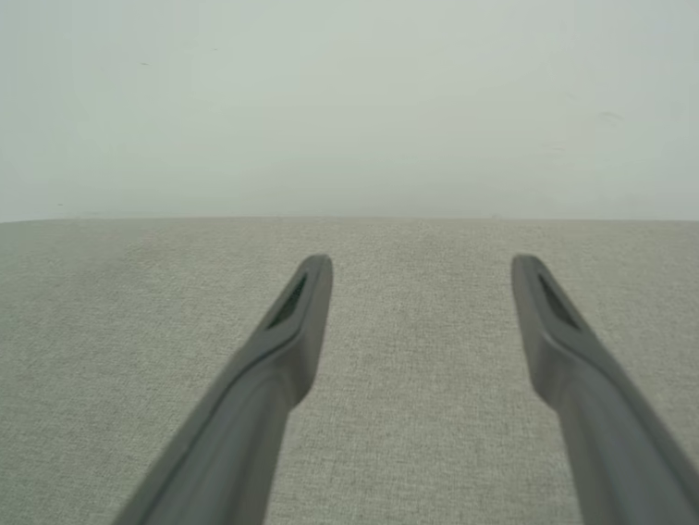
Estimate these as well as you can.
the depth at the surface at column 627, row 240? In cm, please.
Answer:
About 41.2 cm.
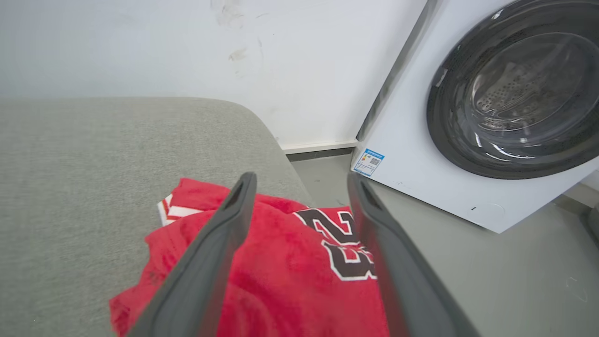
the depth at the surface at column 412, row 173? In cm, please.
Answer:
About 77.3 cm.
